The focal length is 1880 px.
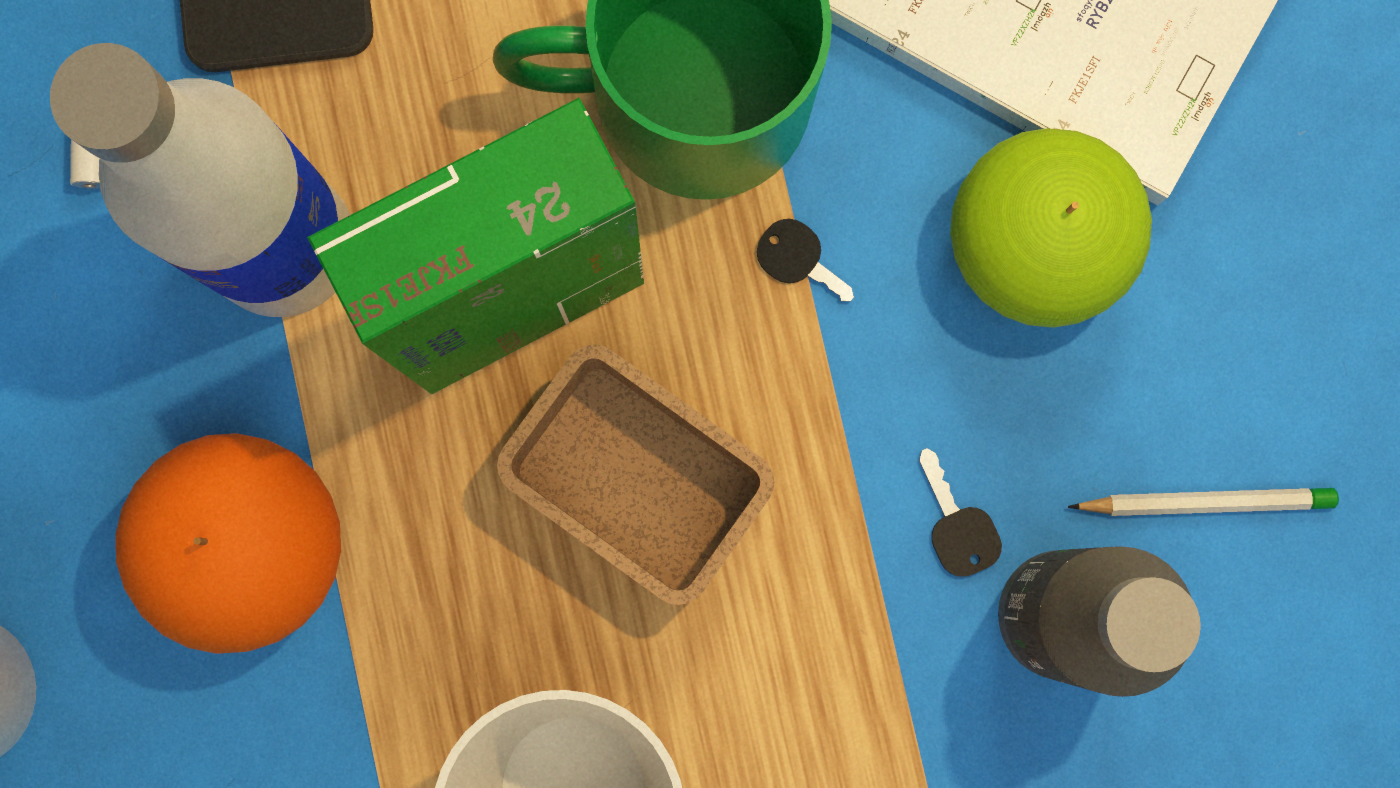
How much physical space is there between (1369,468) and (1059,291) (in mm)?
159

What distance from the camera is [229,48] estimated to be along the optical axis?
747 millimetres

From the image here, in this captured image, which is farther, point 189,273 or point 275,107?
point 275,107

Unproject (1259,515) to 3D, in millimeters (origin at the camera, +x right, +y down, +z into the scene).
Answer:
(222, 48, 743)

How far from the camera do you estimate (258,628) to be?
2.216 ft

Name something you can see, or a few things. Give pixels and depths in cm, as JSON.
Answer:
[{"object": "mug", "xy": [689, 84], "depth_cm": 75.2}, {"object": "pencil", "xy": [1213, 502], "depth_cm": 73.6}]

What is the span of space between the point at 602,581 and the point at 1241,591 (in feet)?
0.83

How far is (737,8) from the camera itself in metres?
0.76

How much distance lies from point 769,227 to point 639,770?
21.9 centimetres

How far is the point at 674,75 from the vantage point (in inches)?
29.61

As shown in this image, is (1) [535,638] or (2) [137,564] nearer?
(2) [137,564]

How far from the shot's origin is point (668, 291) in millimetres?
748

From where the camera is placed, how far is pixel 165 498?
668 millimetres

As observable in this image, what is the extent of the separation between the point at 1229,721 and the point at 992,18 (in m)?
0.29

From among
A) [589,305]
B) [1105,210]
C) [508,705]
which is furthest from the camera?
[589,305]

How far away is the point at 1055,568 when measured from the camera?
26.11 inches

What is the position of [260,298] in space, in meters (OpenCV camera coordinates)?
(-0.163, -0.035, 0.695)

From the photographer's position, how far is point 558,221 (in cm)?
58.1
